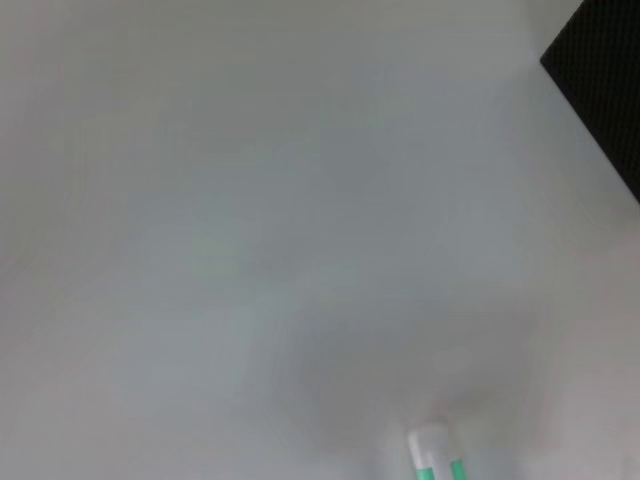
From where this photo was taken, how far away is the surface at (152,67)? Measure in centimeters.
22.8 cm.

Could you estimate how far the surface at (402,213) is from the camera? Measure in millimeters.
220 mm.

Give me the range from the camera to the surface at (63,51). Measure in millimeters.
229 mm.

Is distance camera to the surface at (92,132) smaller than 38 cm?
Yes.

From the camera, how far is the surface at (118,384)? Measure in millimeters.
211 mm.

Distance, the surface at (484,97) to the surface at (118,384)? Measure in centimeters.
16.7 cm.

